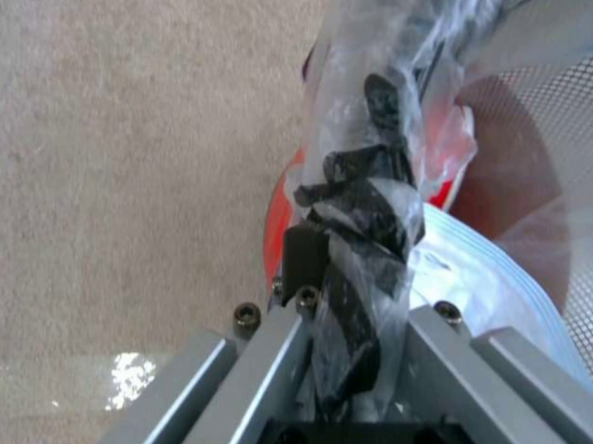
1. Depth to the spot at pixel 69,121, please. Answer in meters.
roughly 0.35 meters
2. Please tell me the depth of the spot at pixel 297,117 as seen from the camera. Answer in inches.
roughly 17 inches
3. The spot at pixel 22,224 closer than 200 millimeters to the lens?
nope
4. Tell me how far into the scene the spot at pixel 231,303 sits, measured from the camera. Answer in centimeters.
roughly 37 centimeters
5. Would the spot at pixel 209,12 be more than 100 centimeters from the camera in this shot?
nope
